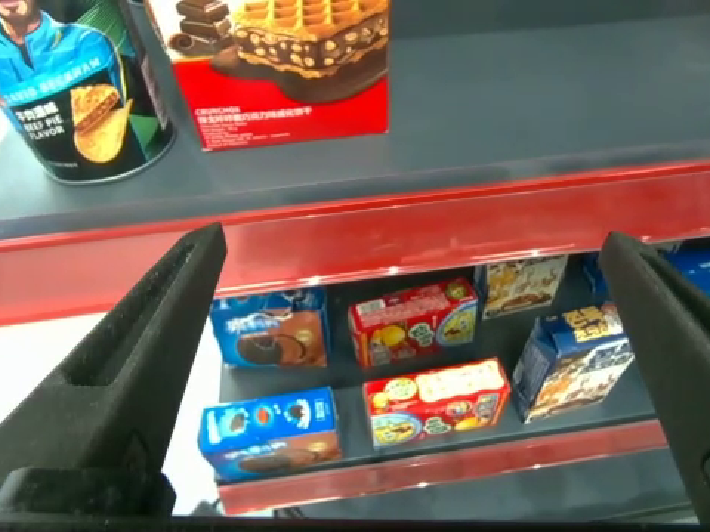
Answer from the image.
Q: How do point (645, 281) and point (17, 319) compare, which is closer to the camera?
A: point (645, 281)
Q: Give me the depth of point (178, 24). (Unit: inches)
A: approx. 7.7 in
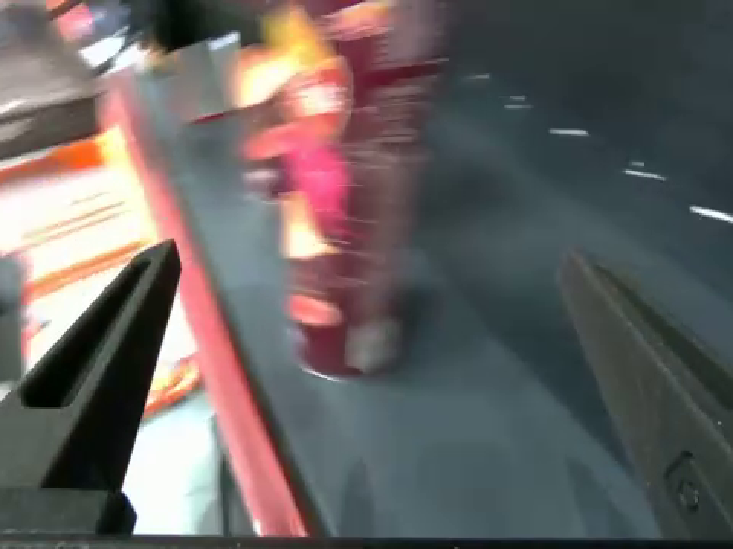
Q: How do point (405, 73) and point (631, 410) compare, which is closer to the camera?
A: point (631, 410)
Q: Give me the depth of point (286, 461). (Unit: inches)
A: approx. 10.0 in
